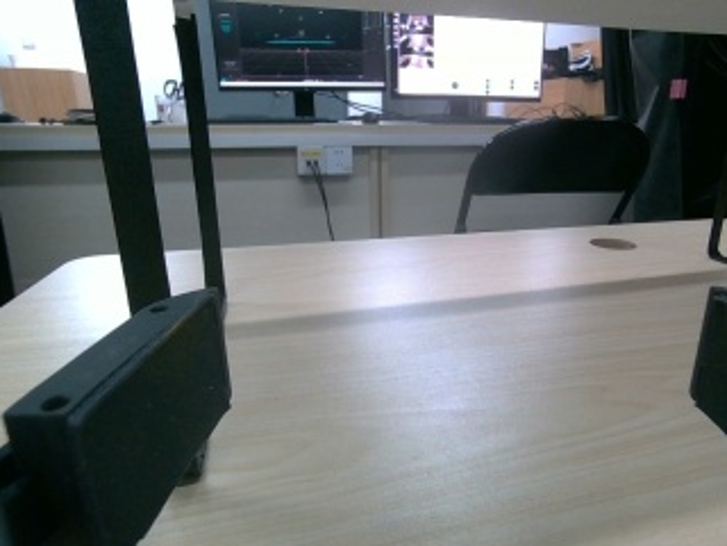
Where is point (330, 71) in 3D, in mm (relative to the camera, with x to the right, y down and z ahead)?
(-113, -710, 1755)

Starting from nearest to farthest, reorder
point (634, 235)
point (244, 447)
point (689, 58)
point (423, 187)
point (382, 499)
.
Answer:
point (382, 499) < point (244, 447) < point (634, 235) < point (689, 58) < point (423, 187)

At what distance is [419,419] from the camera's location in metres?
0.236

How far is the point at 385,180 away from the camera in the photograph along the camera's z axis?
159.7cm

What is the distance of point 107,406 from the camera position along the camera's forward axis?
0.063 metres

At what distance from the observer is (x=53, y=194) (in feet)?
4.608

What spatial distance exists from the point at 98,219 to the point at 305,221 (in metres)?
0.570

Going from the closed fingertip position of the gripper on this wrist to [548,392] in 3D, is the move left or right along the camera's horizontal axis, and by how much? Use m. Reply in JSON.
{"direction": "right", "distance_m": 0.077}

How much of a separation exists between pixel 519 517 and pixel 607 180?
113.1 cm

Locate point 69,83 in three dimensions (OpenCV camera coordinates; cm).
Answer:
(-193.1, -125.4, 342.6)

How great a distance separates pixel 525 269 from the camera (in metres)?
0.451

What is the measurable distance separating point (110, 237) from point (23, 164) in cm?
26.8

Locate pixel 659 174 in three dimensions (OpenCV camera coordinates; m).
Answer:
(0.868, -0.290, 1.364)

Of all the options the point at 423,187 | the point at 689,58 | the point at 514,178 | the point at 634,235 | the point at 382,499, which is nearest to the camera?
the point at 382,499

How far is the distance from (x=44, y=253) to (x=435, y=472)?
1.543 m

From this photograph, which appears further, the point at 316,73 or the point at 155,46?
the point at 155,46

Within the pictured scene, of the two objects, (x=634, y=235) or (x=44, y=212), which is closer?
(x=634, y=235)

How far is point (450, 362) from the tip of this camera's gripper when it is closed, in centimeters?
18.5

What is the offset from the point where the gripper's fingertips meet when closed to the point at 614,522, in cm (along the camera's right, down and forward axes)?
(6.9, 8.3, 5.8)

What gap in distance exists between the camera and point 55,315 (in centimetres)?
40.3

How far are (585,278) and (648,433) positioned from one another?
0.229 metres

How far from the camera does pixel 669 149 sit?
1338 millimetres

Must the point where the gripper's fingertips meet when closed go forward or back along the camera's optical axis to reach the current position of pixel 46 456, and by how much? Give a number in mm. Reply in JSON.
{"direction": "back", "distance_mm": 52}

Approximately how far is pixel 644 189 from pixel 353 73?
41.52 inches

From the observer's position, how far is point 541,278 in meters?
0.426

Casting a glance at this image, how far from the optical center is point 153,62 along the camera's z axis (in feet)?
10.480

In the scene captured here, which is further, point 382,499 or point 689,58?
point 689,58
